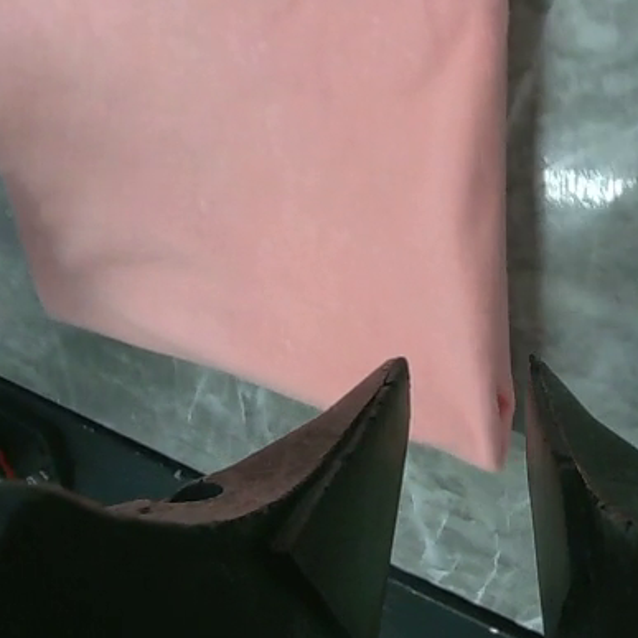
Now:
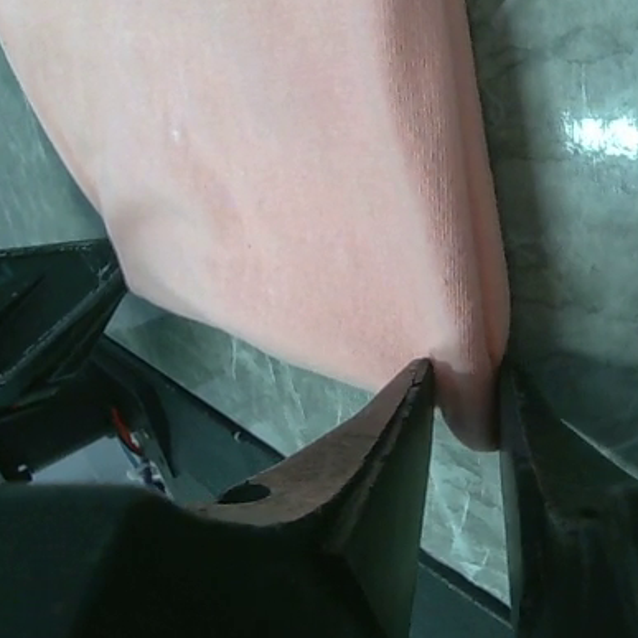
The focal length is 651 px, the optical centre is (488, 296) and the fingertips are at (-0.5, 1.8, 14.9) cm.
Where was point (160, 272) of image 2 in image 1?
[125, 307]
